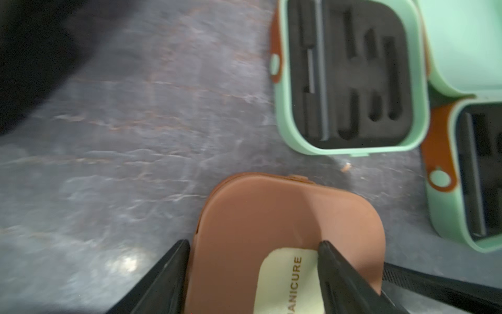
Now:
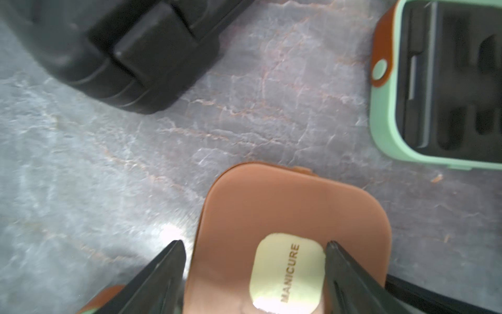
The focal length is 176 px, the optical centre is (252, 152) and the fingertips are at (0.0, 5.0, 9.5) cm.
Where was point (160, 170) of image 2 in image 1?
[9, 218]
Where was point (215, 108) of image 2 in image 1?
[87, 124]
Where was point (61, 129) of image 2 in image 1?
out of view
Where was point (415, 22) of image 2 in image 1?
[305, 14]
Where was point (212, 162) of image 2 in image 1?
[90, 194]
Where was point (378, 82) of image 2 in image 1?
[276, 78]
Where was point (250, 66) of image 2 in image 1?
[130, 68]
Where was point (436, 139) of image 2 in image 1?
[336, 130]
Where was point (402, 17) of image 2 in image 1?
[288, 10]
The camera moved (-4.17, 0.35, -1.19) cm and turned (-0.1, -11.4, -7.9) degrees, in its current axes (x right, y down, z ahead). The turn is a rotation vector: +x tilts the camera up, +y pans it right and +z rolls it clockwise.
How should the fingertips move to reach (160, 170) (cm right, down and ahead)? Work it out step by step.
In image 1: (9, 218)
Lens distortion: small
Without the rotation = (9, 218) rotated by (0.1, 11.4, 7.9) degrees = (85, 179)
Shift in x = 85 − 160 = -75 px
Pixels from centre = 85 − 252 = -167 px
Depth = (focal length × move right − pixels from centre × move ahead) ÷ shift = (176 × (-4.17) − (-167) × (-1.19)) ÷ (-75) = (-733.92 − 198.73) ÷ (-75) = -932.65 ÷ (-75) = 12.4 cm
Right of the camera ≈ -6.5 cm
Down from the camera ≈ 1.1 cm
Offset = (right, down, depth) − fingertips = (-6.5, 1.1, 12.4) − (0.0, 5.0, 9.5) = (-6.5, -3.9, 2.9) cm
Between the fingers? no
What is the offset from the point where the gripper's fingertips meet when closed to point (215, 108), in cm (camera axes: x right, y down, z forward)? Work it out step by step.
In image 1: (87, 124)
Lens distortion: small
Without the rotation = (87, 124) rotated by (0.1, 11.4, 7.9) degrees = (147, 111)
Shift in x = 147 − 215 = -68 px
Pixels from centre = 147 − 252 = -105 px
Depth = (focal length × move right − pixels from centre × move ahead) ÷ shift = (176 × (-4.17) − (-105) × (-1.19)) ÷ (-68) = (-733.92 − 124.95) ÷ (-68) = -858.87 ÷ (-68) = 12.6 cm
Right of the camera ≈ -2.6 cm
Down from the camera ≈ -3.0 cm
Offset = (right, down, depth) − fingertips = (-2.6, -3.0, 12.6) − (0.0, 5.0, 9.5) = (-2.6, -8.0, 3.1) cm
Between the fingers? no
